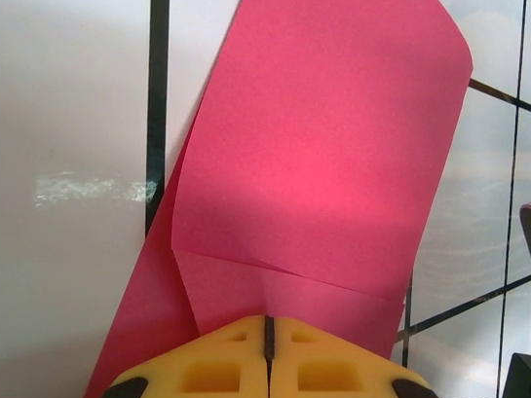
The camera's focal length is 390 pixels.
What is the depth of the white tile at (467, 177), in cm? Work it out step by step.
Real size ~ 9.5 cm
Opposite edges: (455, 305), (476, 90)
Apparent size = sqrt((476 - 455)**2 + (305 - 90)**2) = 216 px
Depth = focal length * real size / apparent size = 390 * 9.5 / 216 = 17.2 cm
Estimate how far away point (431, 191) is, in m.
0.146
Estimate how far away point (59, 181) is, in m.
0.067
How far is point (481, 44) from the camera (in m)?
0.169
